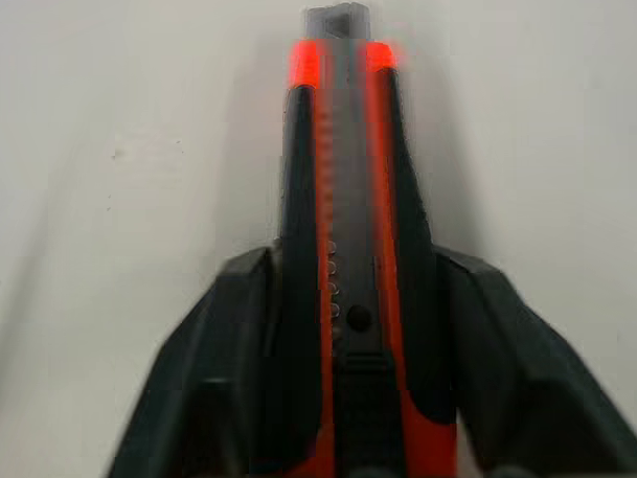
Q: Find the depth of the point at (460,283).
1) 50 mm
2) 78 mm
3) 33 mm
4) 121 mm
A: 2)
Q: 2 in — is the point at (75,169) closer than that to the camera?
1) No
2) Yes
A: 1)
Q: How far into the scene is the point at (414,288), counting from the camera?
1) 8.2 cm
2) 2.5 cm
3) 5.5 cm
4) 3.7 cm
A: 1)
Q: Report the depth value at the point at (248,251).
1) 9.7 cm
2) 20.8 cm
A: 1)
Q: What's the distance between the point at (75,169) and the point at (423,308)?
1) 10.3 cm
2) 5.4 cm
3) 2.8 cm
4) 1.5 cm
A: 1)
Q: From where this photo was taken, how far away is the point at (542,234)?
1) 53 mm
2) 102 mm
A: 2)
